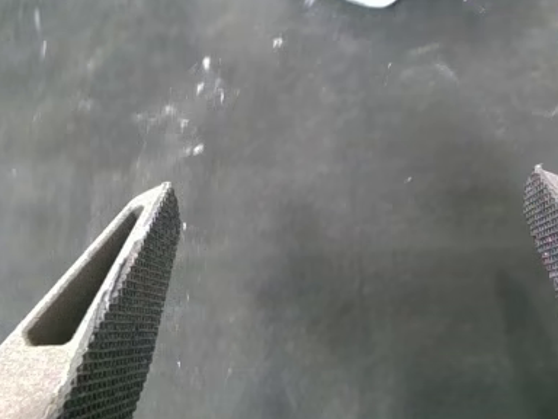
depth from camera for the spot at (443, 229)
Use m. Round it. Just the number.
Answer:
0.21
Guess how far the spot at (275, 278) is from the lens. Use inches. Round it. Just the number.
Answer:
8
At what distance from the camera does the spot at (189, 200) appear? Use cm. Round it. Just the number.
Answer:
23
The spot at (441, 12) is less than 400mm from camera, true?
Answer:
Yes
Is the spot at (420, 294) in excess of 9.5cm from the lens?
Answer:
Yes
